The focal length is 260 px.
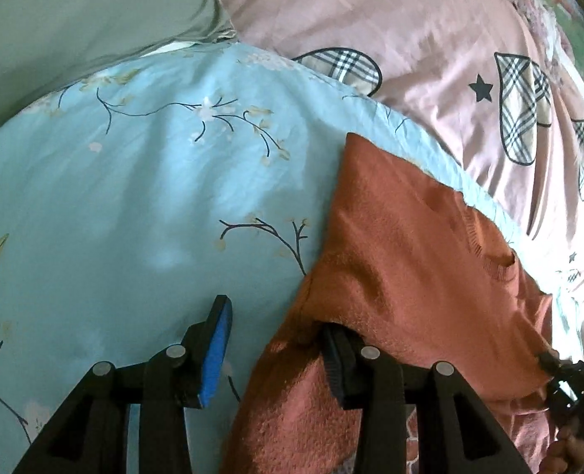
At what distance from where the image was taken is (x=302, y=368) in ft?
0.330

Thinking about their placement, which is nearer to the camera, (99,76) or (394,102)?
(99,76)

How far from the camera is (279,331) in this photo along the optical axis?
0.113 metres

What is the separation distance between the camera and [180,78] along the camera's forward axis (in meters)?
0.202

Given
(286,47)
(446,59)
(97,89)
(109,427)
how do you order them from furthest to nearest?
(286,47), (446,59), (97,89), (109,427)

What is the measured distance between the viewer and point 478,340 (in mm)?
167

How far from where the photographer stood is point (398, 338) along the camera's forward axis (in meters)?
0.122

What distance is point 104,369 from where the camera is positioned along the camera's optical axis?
5.9 centimetres

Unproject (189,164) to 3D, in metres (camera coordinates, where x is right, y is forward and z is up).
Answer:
(-0.065, 0.154, 0.047)

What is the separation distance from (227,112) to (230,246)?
5.14 inches

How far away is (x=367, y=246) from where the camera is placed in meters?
0.153

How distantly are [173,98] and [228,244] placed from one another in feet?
0.481

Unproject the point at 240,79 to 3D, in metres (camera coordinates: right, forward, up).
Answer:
(-0.052, 0.238, 0.169)

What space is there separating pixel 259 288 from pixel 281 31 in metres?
0.389

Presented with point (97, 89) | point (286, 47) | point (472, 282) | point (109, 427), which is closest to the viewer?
point (109, 427)

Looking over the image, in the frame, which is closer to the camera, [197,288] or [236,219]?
[197,288]

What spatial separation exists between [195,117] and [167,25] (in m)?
0.176

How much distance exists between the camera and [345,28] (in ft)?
0.932

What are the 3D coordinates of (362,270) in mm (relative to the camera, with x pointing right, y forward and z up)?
(39, 138, -18)

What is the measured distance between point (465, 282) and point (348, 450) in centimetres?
18.1

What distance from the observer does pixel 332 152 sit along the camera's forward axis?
22.6 centimetres

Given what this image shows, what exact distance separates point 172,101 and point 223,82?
0.067 m

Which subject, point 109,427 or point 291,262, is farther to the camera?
point 291,262
